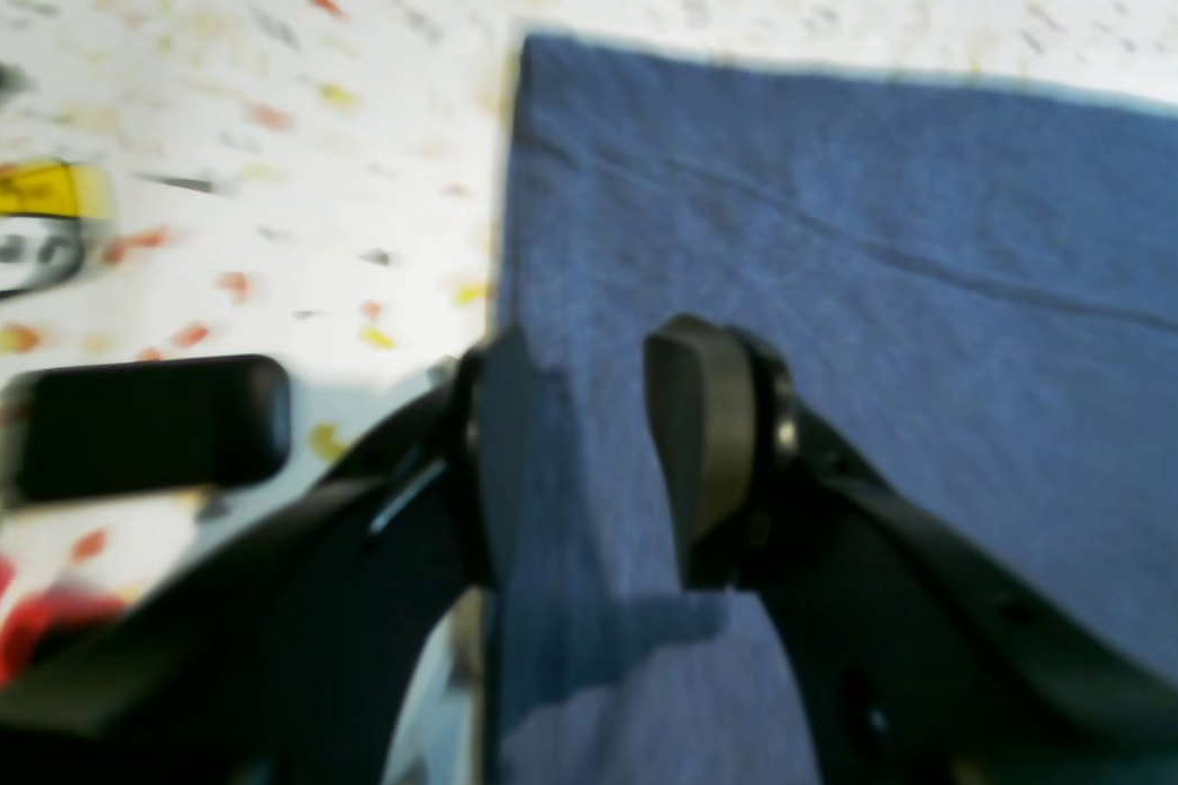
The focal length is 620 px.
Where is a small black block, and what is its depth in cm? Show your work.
Pixel: (141, 424)
Edge pixels: (0, 440), (290, 415)
Size in pixels = sqrt((290 - 0)^2 + (440 - 415)^2) = 291 px
Actual size ≈ 7.9 cm
Distance from the camera = focal length * actual size / size in pixels = 620 * 7.9 / 291 = 16.8 cm
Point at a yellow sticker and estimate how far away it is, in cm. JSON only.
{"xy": [11, 233], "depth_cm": 19.1}
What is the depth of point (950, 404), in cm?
21.3
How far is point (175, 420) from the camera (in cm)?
17.7
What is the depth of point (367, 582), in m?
0.076
